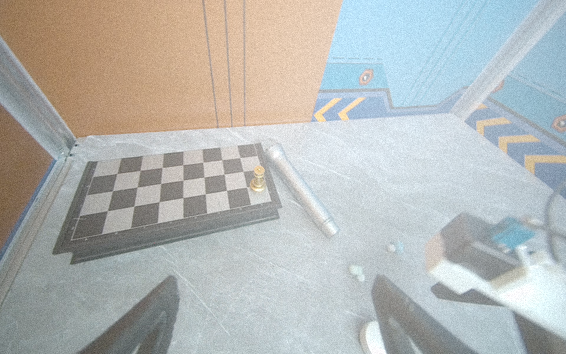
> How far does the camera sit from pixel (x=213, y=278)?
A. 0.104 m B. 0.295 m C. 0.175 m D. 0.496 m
B. 0.295 m
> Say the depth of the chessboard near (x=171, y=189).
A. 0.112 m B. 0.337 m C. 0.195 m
B. 0.337 m
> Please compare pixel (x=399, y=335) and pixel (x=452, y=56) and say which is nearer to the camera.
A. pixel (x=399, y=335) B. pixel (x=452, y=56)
A. pixel (x=399, y=335)
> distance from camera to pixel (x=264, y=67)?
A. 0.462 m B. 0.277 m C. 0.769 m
A. 0.462 m
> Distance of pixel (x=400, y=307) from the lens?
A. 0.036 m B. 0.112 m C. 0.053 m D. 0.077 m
D. 0.077 m
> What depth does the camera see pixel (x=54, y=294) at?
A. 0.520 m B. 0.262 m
B. 0.262 m
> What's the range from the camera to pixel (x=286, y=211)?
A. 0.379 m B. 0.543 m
A. 0.379 m
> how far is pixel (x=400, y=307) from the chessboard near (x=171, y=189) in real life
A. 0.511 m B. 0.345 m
B. 0.345 m
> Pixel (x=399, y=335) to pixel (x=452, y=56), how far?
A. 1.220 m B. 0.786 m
B. 0.786 m
